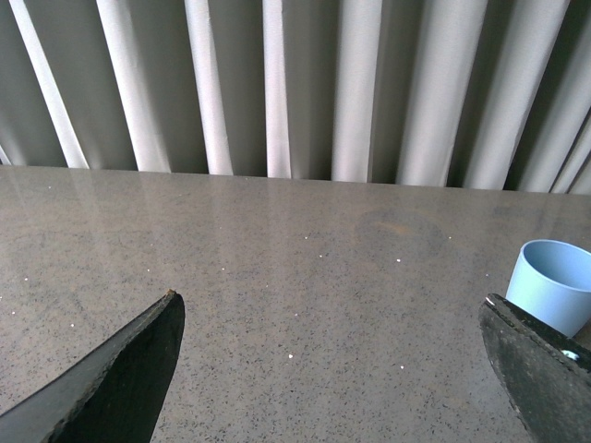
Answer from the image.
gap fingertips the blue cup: 32 centimetres.
